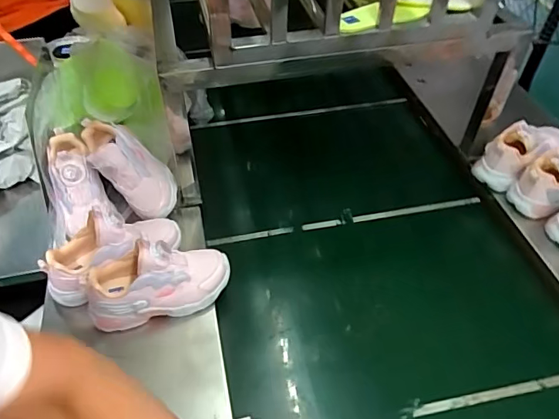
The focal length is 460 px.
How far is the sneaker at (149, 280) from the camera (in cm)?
62.5
